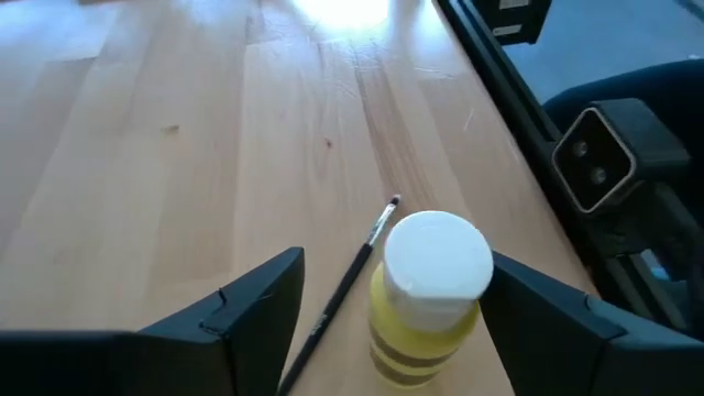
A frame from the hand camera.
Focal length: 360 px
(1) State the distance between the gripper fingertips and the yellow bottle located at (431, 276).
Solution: About 28 millimetres
